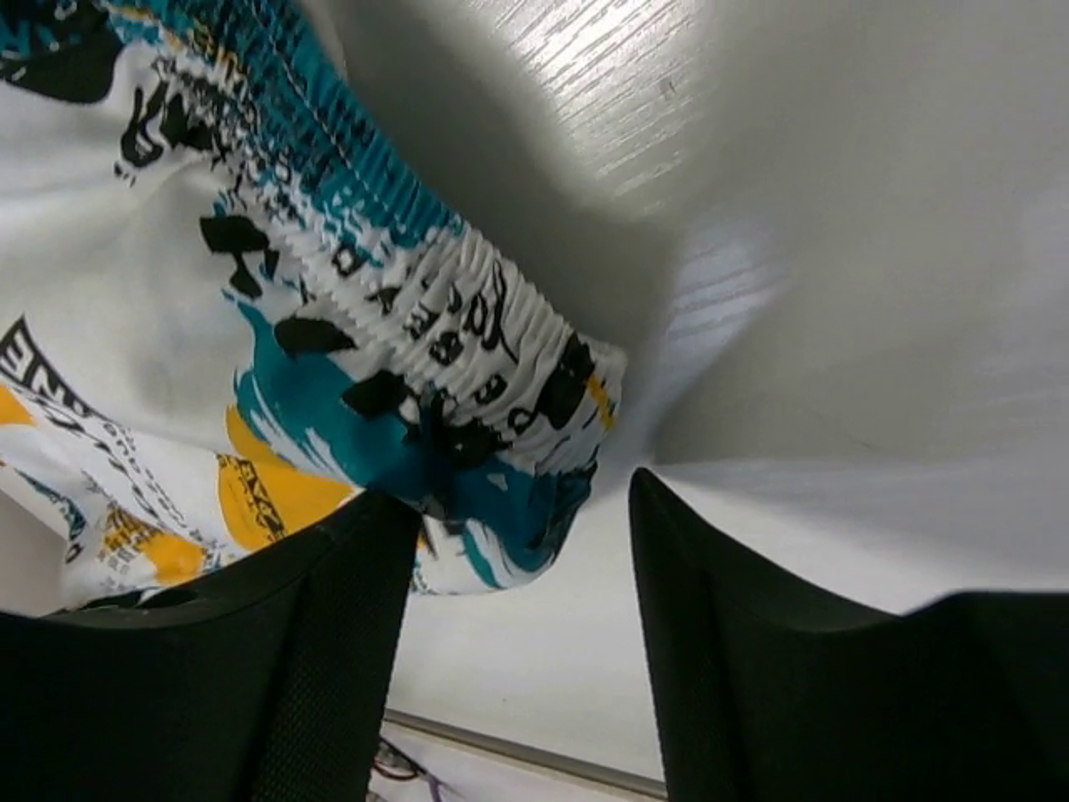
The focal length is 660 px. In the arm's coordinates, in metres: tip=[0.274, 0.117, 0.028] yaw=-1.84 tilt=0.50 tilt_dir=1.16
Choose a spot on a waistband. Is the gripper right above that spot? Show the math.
Waistband: pixel (485, 318)
Where the gripper would land: (523, 480)
Offset right in the picture ≈ 0.000 m
Offset up in the picture ≈ 0.054 m
Picture right, in the arm's axes = (cos(yaw), sin(yaw)) = (cos(-1.84), sin(-1.84)) = (-0.266, -0.964)
Picture up, in the arm's axes = (-sin(yaw), cos(yaw)) = (0.964, -0.266)
Move = offset right × picture right + offset up × picture up = 0.000 × (-0.266, -0.964) + 0.054 × (0.964, -0.266) = (0.052, -0.014) m
New position = tip + move = (0.274, 0.117) + (0.052, -0.014) = (0.326, 0.103) m
Distance to move = √(0.052² + (-0.014)²) = 0.054 m
Lined up (within 0.02 m)? 0.054 ≥ 0.02, so no
